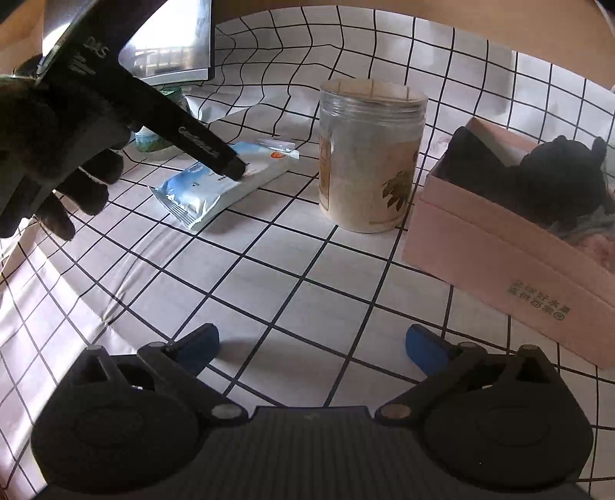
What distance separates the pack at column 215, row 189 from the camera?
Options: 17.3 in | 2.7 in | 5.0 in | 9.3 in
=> 9.3 in
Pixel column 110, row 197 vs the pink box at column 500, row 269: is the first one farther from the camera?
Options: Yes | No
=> Yes
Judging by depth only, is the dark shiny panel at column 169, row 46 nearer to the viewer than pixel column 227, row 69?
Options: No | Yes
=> Yes
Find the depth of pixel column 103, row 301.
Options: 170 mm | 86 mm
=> 170 mm
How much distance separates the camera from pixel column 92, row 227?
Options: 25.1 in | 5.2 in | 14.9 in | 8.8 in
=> 8.8 in
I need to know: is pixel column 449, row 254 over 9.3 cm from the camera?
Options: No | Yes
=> Yes
